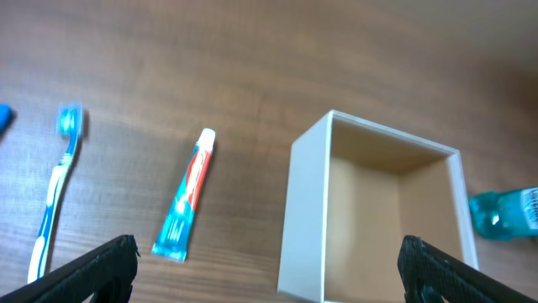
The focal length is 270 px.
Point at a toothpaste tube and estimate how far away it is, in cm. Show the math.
Position in the image: (171, 244)
Edges: (167, 257), (196, 142)
Apparent size = sqrt((196 - 167)^2 + (257 - 142)^2) = 119 px
Real size ≈ 12.6 cm
Distance = focal length * real size / apparent size = 270 * 12.6 / 119 = 28.6 cm
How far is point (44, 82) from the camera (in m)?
0.300
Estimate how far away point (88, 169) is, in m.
0.285
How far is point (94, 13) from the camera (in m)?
0.348
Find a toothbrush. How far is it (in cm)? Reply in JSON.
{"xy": [70, 124], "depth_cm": 28.2}
